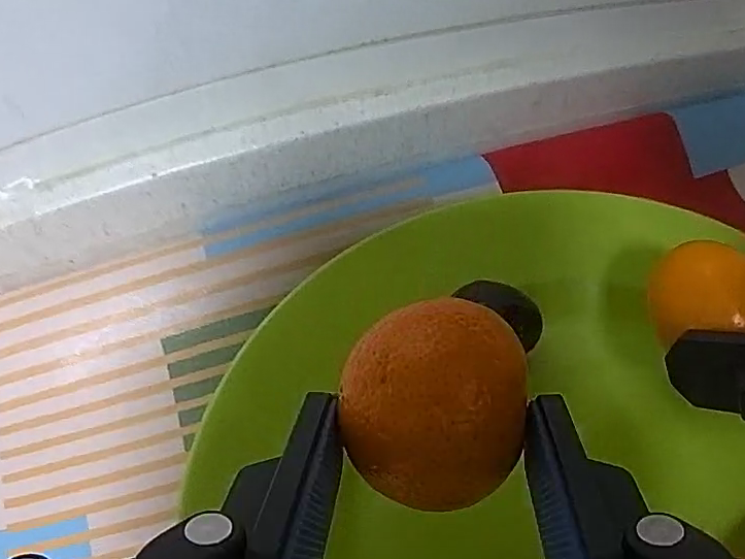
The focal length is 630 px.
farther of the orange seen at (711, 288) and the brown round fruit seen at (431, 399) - the orange
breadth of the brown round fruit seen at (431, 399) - 3.2 cm
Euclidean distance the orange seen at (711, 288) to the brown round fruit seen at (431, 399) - 7.4 cm
